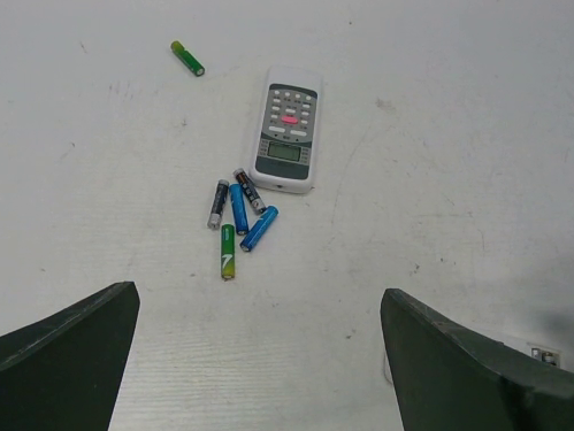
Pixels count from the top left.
Input: Which one is farther, camera-wise: the batteries at pixel (x=237, y=217) or the surface at (x=77, y=330)?
(A) the surface at (x=77, y=330)
(B) the batteries at pixel (x=237, y=217)
Output: (B)
Input: Give me the depth of the surface at (x=300, y=155).
(A) 56.4 centimetres
(B) 38.5 centimetres
Output: (B)
Input: Camera-to-surface at (x=180, y=420) range?
(A) 41.9 centimetres
(B) 28.6 centimetres
Output: (B)
Input: Can you see whether the surface at (x=393, y=254) or the surface at (x=174, y=368) is farther from the camera?
(A) the surface at (x=393, y=254)
(B) the surface at (x=174, y=368)
Output: (A)
Input: The batteries at pixel (x=237, y=217) to the surface at (x=5, y=369), how far?
(A) 47.7 centimetres
(B) 28.2 centimetres
Output: (B)
Input: Not the pixel distance, the real one: how far is the grey-faced remote at pixel (x=287, y=131) from the surface at (x=174, y=368)?
(A) 35.9 centimetres
(B) 21.4 centimetres
Output: (B)
Input: How far from the camera would you say the grey-faced remote at pixel (x=287, y=131) is?
(A) 39.5 centimetres
(B) 62.5 centimetres
Output: (A)
Input: Taking depth into account, what's the distance between the surface at (x=393, y=254) and the surface at (x=77, y=330)?
(A) 29.9 centimetres
(B) 59.5 centimetres
(C) 7.6 centimetres
(D) 15.1 centimetres
Output: (A)
